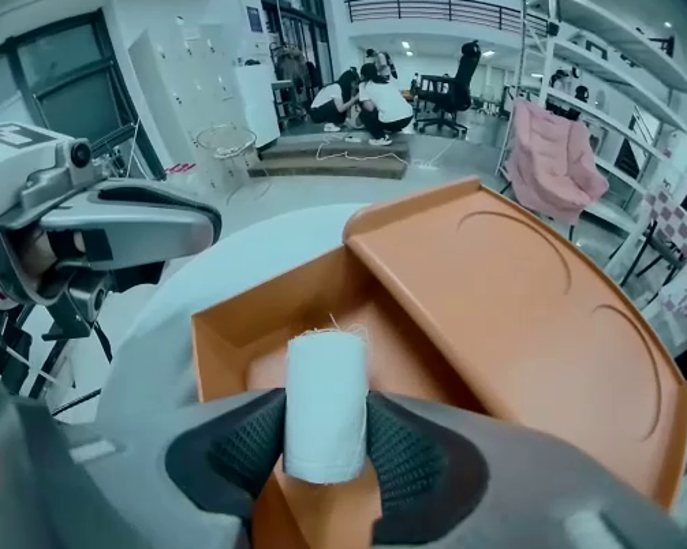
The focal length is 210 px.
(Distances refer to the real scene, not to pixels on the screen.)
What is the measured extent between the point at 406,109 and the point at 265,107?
1.79m

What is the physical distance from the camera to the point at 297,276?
141 mm

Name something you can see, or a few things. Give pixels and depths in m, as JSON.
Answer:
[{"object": "box", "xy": [511, 314], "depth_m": 0.090}]

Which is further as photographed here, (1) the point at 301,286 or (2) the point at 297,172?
(2) the point at 297,172

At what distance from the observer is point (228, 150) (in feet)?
5.54

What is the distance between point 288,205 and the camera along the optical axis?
1785 millimetres

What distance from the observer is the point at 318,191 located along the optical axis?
188.5 centimetres

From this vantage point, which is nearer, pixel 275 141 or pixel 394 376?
pixel 394 376

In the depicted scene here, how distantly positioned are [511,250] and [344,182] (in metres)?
2.05

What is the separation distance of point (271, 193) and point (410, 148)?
161.6 cm

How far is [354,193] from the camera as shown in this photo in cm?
180.6

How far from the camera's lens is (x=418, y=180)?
74.24 inches

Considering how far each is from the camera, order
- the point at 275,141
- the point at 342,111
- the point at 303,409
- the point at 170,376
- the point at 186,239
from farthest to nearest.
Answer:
the point at 275,141, the point at 342,111, the point at 170,376, the point at 186,239, the point at 303,409

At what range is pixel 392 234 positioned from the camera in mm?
133

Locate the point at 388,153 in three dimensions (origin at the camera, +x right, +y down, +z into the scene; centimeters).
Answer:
(48.5, -127.8, 204.1)

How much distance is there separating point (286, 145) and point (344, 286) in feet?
9.69

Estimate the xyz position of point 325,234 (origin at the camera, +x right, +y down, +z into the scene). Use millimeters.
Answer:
(-23, -53, 270)

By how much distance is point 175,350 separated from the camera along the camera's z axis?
15.7cm
